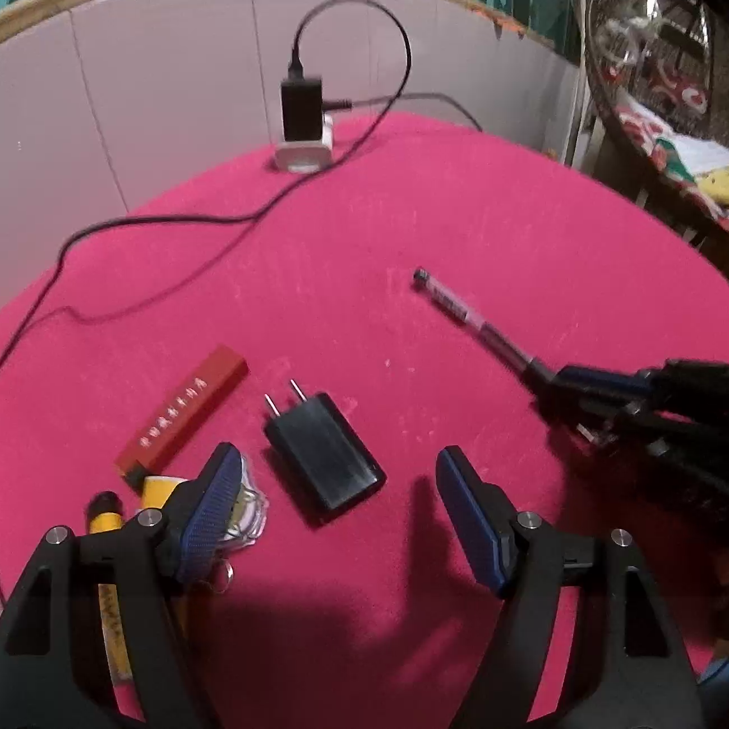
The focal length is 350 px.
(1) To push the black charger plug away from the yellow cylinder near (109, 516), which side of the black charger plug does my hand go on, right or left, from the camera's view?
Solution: Left
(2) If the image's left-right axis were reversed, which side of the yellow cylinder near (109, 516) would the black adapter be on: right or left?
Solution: Left
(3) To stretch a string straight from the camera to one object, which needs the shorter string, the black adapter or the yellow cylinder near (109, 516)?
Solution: The yellow cylinder
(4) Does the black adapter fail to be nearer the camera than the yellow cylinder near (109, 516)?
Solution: Yes
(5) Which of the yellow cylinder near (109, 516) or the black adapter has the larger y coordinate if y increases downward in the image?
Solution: The yellow cylinder
